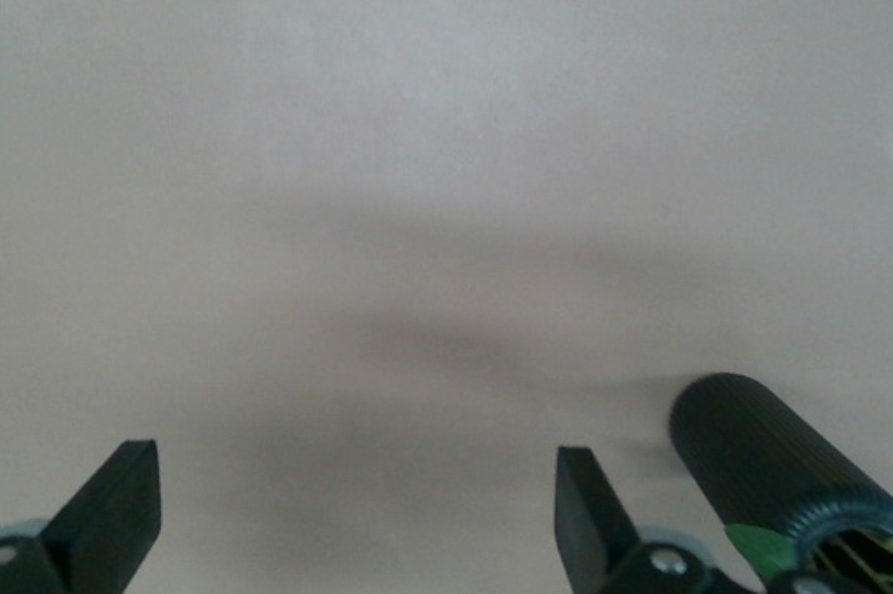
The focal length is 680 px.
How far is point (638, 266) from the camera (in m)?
0.57
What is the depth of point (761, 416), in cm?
49.8
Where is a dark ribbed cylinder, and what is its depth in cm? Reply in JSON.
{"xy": [766, 472], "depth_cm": 43.7}
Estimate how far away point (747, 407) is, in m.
0.51
